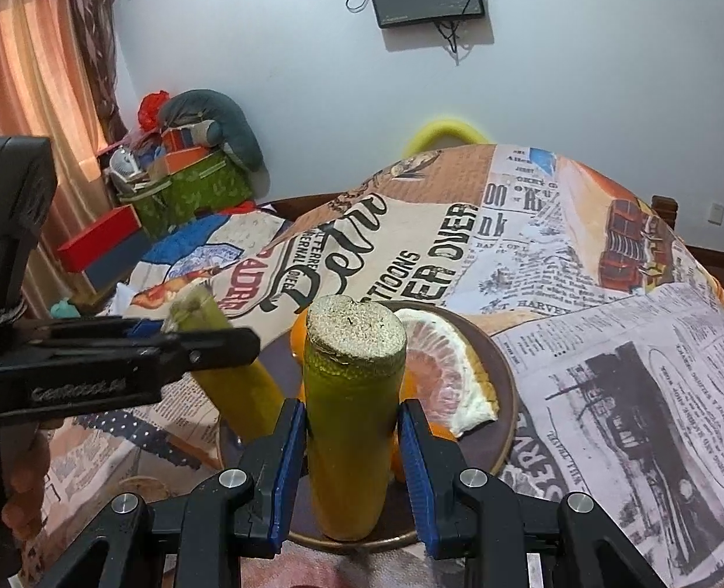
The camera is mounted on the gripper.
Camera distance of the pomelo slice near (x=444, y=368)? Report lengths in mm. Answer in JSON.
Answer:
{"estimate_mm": 215}
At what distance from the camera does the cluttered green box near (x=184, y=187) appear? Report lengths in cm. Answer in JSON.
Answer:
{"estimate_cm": 137.8}
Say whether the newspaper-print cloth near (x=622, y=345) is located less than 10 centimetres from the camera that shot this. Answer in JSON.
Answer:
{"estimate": false}
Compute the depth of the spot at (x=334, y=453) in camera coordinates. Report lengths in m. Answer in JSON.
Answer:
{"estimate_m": 0.108}
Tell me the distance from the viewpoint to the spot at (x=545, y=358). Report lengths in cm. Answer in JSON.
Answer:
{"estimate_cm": 22.7}
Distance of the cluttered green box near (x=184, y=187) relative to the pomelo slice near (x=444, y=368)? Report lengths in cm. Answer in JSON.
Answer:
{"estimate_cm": 150.6}
